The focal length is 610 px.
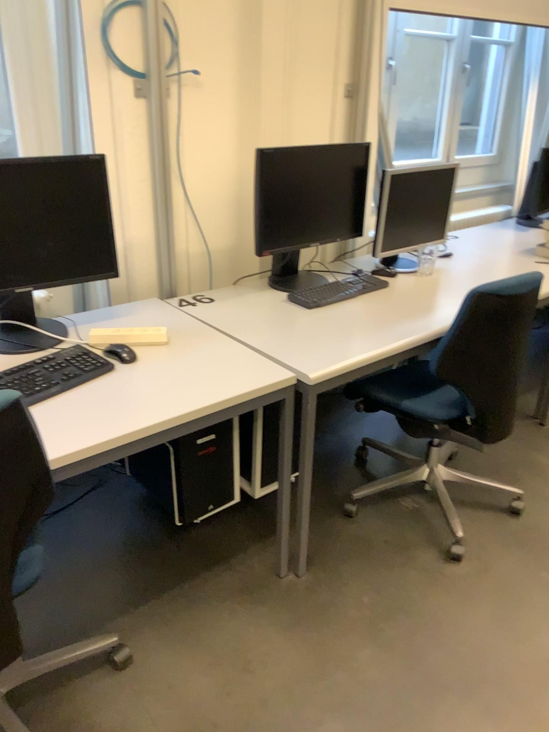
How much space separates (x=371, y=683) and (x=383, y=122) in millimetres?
2256

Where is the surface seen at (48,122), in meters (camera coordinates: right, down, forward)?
(-0.91, -0.95, 2.44)

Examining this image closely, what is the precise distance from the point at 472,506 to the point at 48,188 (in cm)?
186

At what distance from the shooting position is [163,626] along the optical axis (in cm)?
177

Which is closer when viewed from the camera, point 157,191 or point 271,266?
point 157,191

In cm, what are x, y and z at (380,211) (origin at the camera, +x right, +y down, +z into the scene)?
(44, -60, 250)

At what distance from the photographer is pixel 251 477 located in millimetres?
2072

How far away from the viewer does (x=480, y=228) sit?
353cm

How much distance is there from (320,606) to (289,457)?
1.55ft

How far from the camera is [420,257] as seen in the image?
9.09ft

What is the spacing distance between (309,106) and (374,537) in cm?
171

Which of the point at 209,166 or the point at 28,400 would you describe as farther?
the point at 209,166

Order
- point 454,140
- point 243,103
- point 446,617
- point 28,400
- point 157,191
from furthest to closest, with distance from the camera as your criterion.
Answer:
point 454,140 > point 243,103 > point 157,191 > point 446,617 > point 28,400

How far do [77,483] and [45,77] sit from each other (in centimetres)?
157

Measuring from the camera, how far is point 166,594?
1881 millimetres

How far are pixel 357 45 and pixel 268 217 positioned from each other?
955 millimetres

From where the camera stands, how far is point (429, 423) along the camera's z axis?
2137 mm

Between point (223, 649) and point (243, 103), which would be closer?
point (223, 649)

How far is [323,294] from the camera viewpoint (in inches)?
89.1

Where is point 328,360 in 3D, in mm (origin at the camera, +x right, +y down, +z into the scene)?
(162, 7, 1771)

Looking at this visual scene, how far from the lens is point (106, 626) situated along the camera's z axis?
1768 millimetres

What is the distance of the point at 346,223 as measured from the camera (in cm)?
239

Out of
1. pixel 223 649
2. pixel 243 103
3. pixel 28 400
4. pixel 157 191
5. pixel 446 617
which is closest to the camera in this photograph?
pixel 28 400
